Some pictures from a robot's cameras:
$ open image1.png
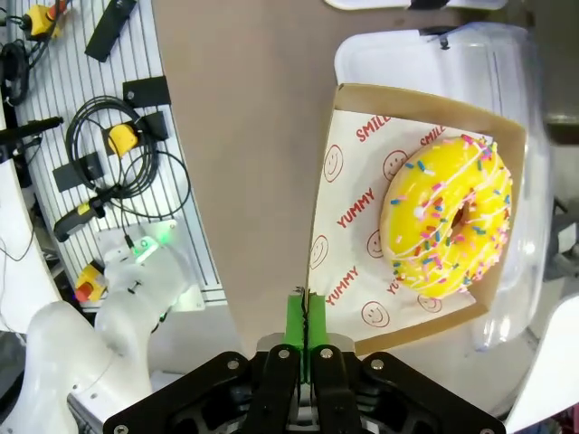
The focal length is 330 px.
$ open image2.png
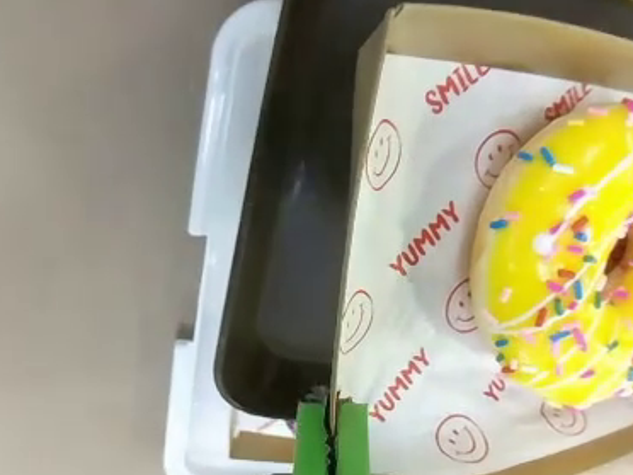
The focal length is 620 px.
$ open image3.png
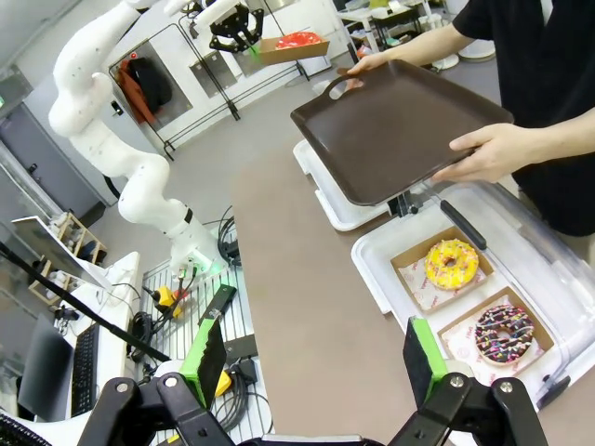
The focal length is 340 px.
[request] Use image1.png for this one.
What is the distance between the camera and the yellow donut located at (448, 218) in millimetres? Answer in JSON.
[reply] {"answer_mm": 143}
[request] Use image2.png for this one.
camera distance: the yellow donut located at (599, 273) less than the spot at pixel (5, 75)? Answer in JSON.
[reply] {"answer": true}
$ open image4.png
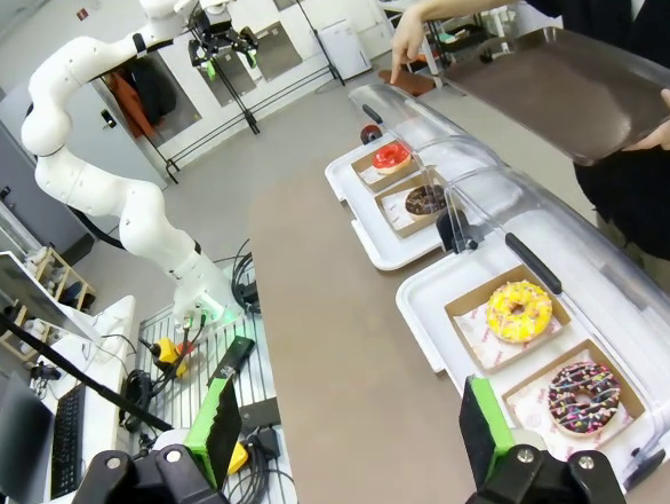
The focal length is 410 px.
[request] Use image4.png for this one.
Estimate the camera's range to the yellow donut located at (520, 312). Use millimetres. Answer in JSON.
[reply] {"answer_mm": 536}
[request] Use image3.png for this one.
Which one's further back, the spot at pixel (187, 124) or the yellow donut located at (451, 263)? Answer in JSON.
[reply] {"answer": "spot at pixel (187, 124)"}
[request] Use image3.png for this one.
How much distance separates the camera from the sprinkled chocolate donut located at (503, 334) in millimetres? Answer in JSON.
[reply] {"answer_mm": 411}
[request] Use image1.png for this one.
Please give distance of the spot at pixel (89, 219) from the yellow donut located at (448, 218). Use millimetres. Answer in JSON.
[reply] {"answer_mm": 740}
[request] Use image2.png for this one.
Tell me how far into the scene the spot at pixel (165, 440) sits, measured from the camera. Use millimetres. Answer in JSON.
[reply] {"answer_mm": 540}
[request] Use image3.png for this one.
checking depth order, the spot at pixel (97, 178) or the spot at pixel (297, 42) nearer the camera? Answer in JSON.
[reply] {"answer": "spot at pixel (297, 42)"}
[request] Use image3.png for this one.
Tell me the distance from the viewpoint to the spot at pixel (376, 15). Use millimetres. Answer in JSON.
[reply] {"answer_mm": 2490}
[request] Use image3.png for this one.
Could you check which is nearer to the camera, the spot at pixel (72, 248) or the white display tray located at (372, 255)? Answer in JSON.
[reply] {"answer": "white display tray located at (372, 255)"}
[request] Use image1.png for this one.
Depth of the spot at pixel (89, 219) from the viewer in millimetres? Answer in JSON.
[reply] {"answer_mm": 654}
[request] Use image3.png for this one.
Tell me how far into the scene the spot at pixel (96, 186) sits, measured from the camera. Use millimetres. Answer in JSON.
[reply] {"answer_mm": 3980}
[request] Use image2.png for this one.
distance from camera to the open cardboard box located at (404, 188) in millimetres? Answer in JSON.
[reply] {"answer_mm": 152}
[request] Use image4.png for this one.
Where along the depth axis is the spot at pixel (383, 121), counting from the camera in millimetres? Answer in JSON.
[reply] {"answer_mm": 760}
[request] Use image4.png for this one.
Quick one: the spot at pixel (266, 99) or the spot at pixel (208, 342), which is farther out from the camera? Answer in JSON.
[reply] {"answer": "spot at pixel (266, 99)"}
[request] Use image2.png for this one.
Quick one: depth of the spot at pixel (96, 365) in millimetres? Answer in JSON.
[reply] {"answer_mm": 519}
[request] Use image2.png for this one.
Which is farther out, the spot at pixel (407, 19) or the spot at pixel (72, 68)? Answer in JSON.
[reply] {"answer": "spot at pixel (72, 68)"}
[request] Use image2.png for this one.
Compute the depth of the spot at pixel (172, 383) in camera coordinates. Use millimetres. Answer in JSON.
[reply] {"answer_mm": 519}
